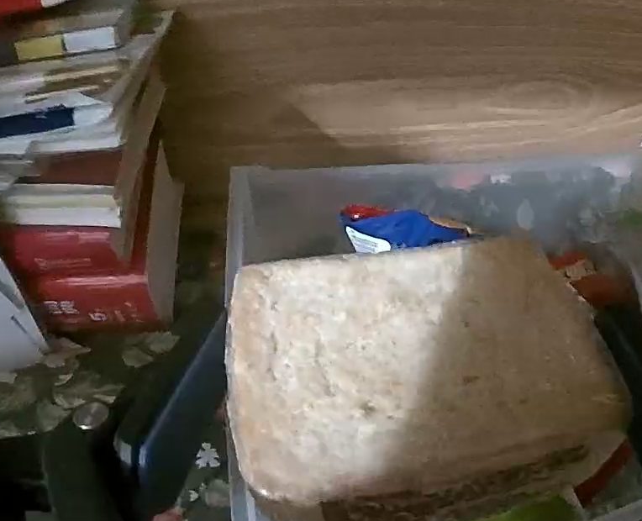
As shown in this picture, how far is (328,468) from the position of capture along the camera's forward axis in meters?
0.082

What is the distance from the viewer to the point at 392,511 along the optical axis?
0.086 meters

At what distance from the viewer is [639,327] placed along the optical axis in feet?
0.306

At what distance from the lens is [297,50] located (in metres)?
0.251

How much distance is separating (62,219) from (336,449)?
0.156 m

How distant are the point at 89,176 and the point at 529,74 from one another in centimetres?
24.4

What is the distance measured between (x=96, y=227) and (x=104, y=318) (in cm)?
5.4

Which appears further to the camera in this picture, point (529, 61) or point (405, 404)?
point (529, 61)

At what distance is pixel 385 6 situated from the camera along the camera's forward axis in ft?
0.772

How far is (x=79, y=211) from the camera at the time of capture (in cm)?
18.7

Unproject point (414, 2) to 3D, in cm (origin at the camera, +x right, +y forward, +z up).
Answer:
(4.5, 23.4, 13.0)

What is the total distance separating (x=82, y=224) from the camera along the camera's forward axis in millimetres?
191

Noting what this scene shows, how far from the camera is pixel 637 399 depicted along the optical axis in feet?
0.270

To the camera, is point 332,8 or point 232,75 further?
point 232,75

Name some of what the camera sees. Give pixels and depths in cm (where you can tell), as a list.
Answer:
- blue packet (409, 228): 19.0 cm
- clear plastic bin (266, 209)
- large beige puffed-rice snack block (409, 369): 9.3 cm

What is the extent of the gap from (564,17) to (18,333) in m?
0.326

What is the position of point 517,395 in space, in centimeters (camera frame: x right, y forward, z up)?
(3.4, 8.7, -2.6)
